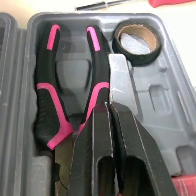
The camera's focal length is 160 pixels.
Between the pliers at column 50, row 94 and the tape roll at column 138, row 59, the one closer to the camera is the pliers.
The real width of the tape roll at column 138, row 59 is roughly 3.9 centimeters.
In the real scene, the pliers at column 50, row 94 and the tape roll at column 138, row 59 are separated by 7.1 centimeters, point to point.
